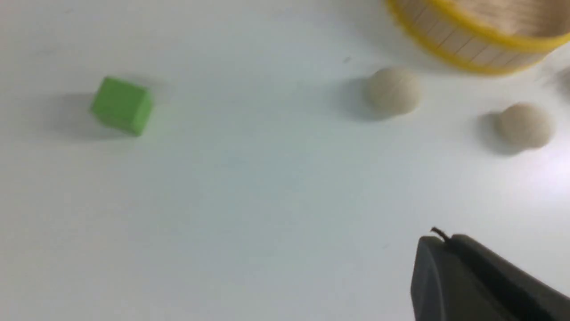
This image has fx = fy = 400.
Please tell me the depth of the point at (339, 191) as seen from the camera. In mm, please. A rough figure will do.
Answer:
approximately 379 millimeters
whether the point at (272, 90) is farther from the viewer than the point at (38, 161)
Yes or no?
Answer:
yes
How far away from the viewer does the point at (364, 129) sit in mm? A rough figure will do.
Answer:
approximately 405 millimeters
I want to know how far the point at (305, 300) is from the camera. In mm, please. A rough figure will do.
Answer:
approximately 346 millimeters
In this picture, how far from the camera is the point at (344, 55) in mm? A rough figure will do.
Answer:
approximately 430 millimeters
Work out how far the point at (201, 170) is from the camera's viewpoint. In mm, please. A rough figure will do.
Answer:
approximately 362 millimeters
